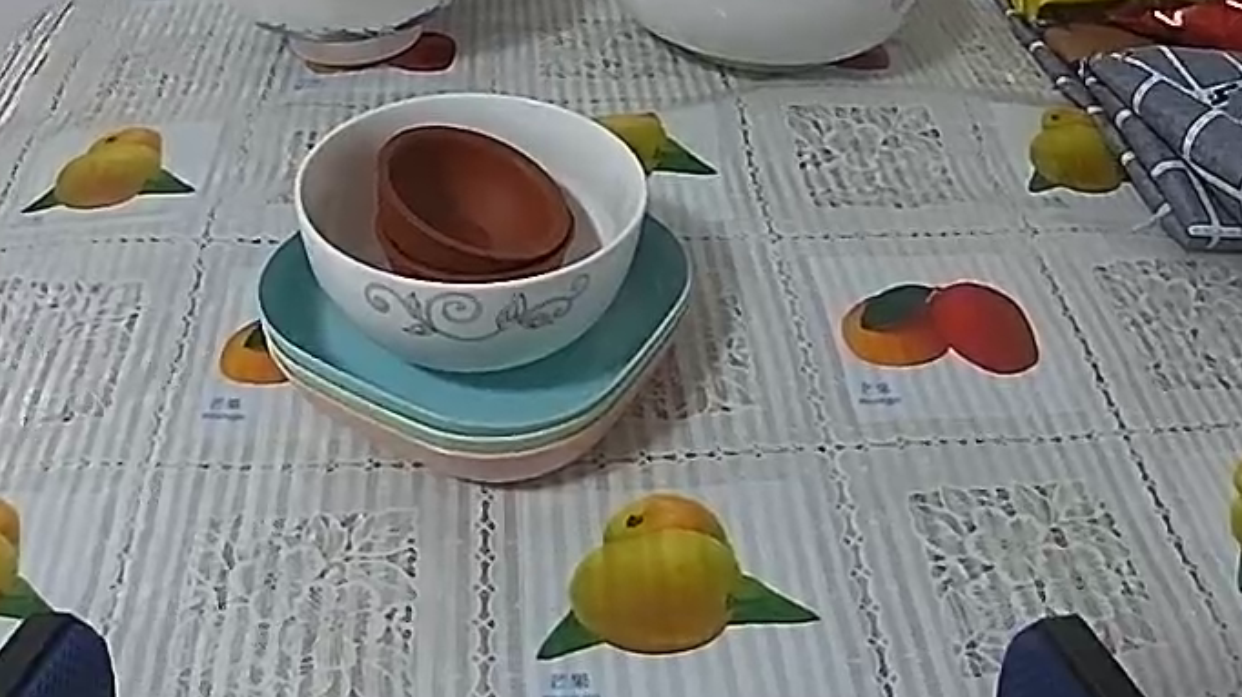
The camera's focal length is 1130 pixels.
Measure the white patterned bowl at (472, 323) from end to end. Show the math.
True size ≈ 12.0 cm
Endpoints: (299, 233), (640, 233)
Size in the image = 640 - 299 = 341 px
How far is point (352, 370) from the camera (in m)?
0.376
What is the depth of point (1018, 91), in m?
0.588
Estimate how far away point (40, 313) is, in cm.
45.0
